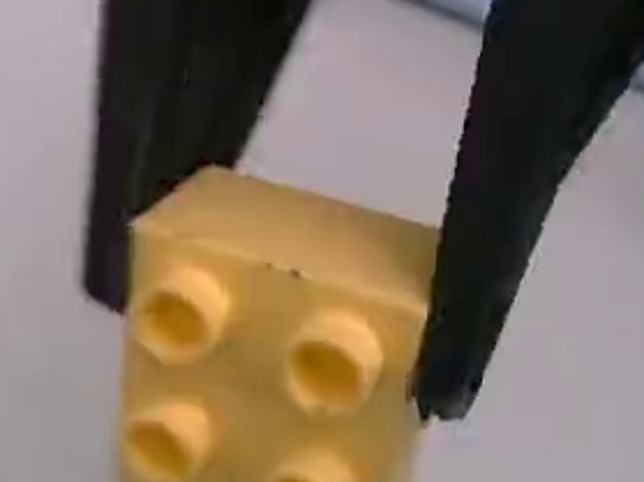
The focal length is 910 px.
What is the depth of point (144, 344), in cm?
9.3
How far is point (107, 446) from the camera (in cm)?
31.3
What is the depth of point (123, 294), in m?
0.097
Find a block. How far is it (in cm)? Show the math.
Pixel: (268, 427)
Opposite edges: (125, 367), (406, 393)
Size in pixels = √((406 - 125)² + (393 - 367)²) = 282 px
Physical size ≈ 3.0 cm
Depth = focal length · physical size / size in pixels = 910 · 3.0 / 282 = 9.7 cm
